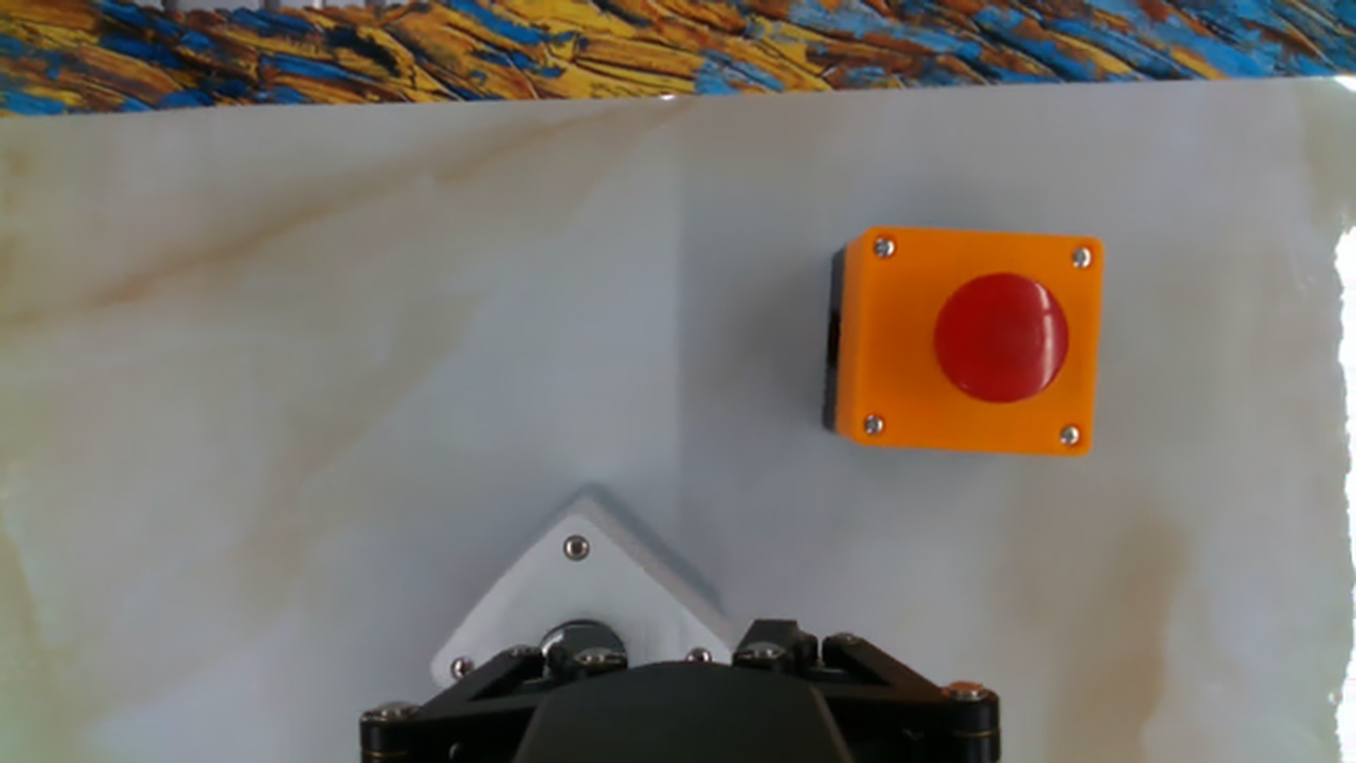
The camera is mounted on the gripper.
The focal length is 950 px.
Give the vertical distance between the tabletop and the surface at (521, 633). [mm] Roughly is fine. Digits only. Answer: 74
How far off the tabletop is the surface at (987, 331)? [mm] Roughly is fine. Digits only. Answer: 85
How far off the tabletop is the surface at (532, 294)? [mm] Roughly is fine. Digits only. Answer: 0
